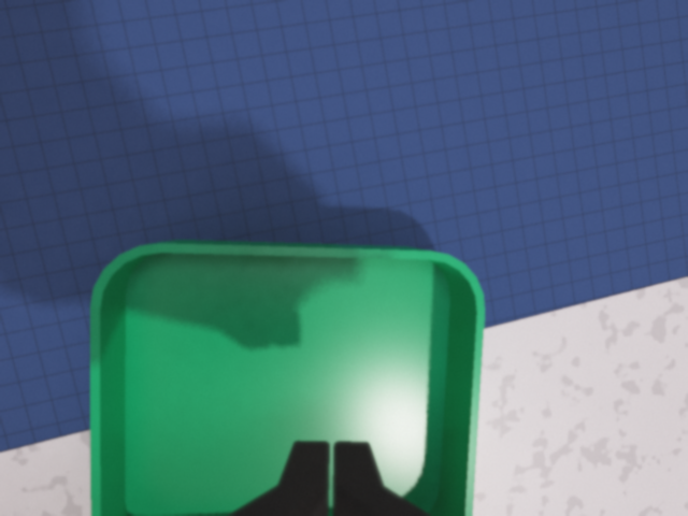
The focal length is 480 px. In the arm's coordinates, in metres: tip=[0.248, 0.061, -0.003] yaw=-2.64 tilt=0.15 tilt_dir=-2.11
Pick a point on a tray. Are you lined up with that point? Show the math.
Tray: at (280, 372)
Going straight down, the gripper lands at: (315, 393)
Offset right in the image: about -0.012 m
Offset up in the image: about 0.008 m
Image right, in the arm's axes = (cos(yaw), sin(yaw)) = (cos(-2.64), sin(-2.64)) = (-0.877, -0.481)
Image up, in the arm's axes = (-sin(yaw), cos(yaw)) = (0.481, -0.877)
Move = offset right * image right + offset up * image up = -0.012 * (-0.877, -0.481) + 0.008 * (0.481, -0.877) = (0.014, -0.001) m
Target = tip + move = (0.248, 0.061) + (0.014, -0.001) = (0.262, 0.060) m
Length of the move = sqrt(0.014^2 + (-0.001)^2) = 0.014 m
Lined up (within 0.02 m)? 0.014 < 0.02, so yes
